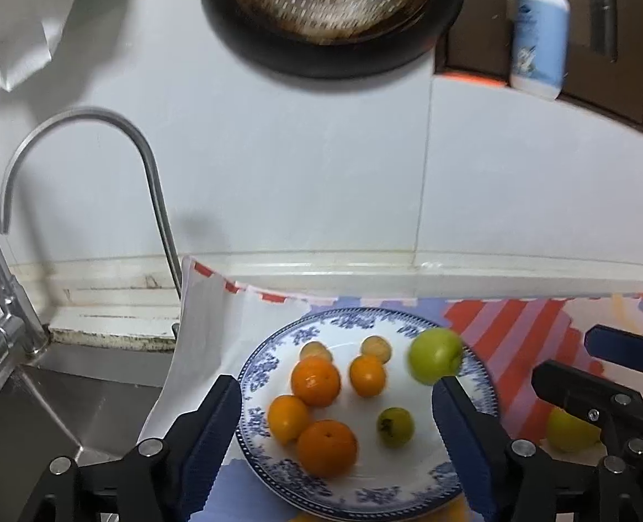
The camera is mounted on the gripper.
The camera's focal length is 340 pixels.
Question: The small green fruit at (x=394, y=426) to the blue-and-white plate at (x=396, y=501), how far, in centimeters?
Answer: 5.5 cm

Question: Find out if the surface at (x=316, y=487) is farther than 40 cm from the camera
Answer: no

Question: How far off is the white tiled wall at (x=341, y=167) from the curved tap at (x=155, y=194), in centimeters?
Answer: 17.1 cm

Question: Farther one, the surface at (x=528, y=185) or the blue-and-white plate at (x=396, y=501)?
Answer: the surface at (x=528, y=185)

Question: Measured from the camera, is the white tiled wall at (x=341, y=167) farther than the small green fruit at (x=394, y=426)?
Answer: yes

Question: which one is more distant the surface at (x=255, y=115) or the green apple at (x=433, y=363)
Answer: the surface at (x=255, y=115)

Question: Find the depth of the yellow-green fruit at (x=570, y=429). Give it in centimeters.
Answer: 18.0 cm

